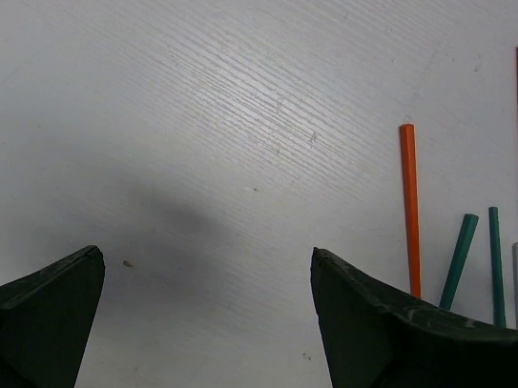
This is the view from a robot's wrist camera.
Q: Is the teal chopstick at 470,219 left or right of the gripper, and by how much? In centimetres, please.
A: Right: 18.5 centimetres
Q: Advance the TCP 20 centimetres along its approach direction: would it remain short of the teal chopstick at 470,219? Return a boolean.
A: False
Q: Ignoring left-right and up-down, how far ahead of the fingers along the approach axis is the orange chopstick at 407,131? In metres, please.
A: 0.121 metres
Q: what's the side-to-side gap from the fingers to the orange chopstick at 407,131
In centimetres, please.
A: Right: 13.1 centimetres
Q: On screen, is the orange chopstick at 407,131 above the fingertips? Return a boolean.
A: True
